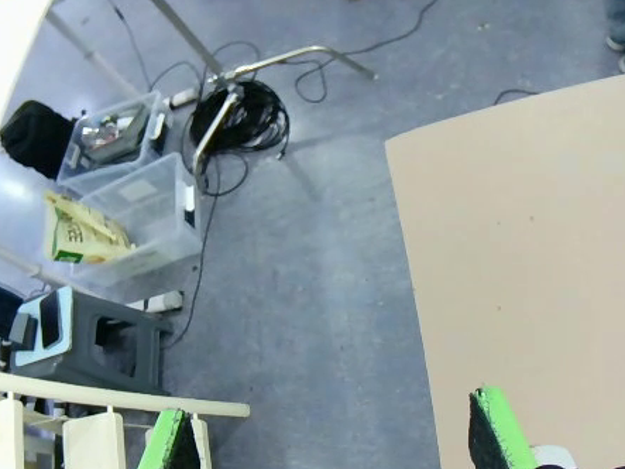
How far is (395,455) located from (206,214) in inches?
43.79

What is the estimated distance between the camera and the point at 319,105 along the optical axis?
1.89m

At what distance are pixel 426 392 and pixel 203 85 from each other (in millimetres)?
1624

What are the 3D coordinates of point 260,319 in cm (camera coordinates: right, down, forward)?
(-16.9, 27.5, 163.4)

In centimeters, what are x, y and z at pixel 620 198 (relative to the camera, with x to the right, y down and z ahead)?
(30.3, -4.0, 44.2)

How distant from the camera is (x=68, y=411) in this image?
5.828 ft

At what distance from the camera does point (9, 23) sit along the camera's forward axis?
57.90 inches

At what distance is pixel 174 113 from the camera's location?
7.373 ft

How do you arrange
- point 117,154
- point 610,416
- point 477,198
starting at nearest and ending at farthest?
point 610,416 < point 477,198 < point 117,154

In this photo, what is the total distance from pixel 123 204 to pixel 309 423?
1.17 metres

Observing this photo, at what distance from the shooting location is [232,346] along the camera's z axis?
1.64 metres

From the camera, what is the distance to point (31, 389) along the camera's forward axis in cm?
101.5

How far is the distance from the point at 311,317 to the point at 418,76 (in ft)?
3.03

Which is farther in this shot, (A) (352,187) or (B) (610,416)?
(A) (352,187)

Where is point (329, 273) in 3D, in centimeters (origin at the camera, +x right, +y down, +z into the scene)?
(5.3, 12.1, 159.4)

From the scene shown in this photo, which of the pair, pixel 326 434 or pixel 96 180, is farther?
pixel 96 180

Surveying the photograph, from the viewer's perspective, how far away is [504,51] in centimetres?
165.0

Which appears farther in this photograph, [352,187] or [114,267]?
[114,267]

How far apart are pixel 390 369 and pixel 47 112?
1.92 metres

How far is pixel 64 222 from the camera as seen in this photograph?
1.76 meters

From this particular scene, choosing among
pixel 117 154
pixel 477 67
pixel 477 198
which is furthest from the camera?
pixel 117 154

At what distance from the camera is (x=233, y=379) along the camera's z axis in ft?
5.22

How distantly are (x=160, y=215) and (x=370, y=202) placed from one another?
855 mm
